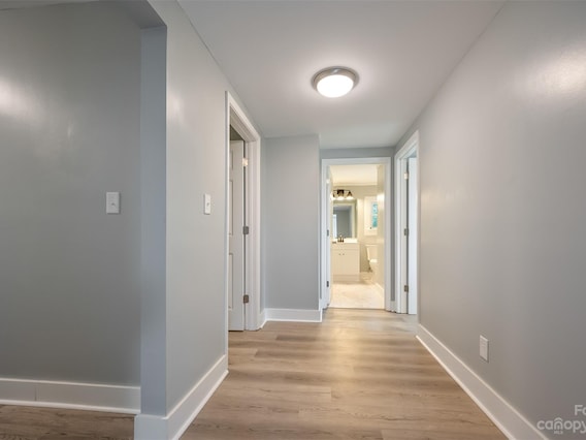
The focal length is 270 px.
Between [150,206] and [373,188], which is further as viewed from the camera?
[373,188]

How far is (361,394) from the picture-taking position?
5.40 feet

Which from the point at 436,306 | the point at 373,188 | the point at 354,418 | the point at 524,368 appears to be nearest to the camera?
the point at 524,368

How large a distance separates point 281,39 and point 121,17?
0.90 meters

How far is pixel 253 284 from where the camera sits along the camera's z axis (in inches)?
113

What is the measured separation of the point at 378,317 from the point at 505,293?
2098 millimetres

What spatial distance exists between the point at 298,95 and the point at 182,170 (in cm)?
134

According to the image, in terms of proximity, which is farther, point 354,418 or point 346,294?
point 346,294

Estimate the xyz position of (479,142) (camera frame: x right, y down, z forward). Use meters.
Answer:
(1.10, -0.46, 1.56)

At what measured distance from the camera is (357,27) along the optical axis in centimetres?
150

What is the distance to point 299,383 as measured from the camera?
5.81ft

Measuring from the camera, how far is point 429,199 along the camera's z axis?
7.70ft

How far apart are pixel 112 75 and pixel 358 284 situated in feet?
16.6

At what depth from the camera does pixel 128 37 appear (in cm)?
153

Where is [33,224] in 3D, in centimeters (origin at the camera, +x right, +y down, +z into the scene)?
(-150, 3, 158)

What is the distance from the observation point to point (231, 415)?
1.46m

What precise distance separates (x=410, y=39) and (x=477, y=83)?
48 cm

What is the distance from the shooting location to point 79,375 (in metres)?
1.54

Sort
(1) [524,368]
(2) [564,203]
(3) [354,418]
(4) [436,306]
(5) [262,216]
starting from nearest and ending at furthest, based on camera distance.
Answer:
(2) [564,203]
(1) [524,368]
(3) [354,418]
(4) [436,306]
(5) [262,216]

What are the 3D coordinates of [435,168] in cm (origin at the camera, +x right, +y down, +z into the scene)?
(119, -43, 221)

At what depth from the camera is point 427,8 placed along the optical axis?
1355 millimetres

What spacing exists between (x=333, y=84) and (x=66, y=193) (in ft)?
6.04

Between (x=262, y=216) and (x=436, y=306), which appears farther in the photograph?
(x=262, y=216)
